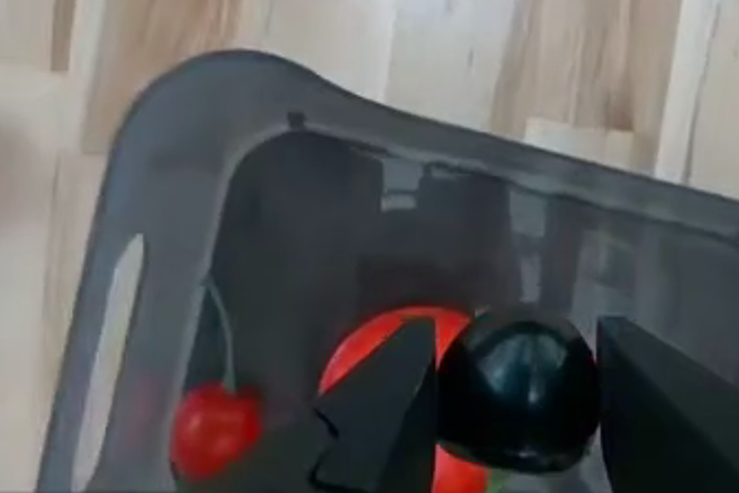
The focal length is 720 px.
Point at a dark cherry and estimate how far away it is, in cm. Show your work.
Pixel: (517, 375)
Edge pixels: (519, 307), (519, 472)
Apparent size = 472 - 307 = 165 px
Physical size ~ 2.4 cm
Depth = focal length * physical size / apparent size = 720 * 2.4 / 165 = 10.5 cm
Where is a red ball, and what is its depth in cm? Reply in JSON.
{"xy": [216, 434], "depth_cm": 19.2}
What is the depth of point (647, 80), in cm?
22.9
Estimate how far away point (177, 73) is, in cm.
12.7
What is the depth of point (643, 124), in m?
0.23
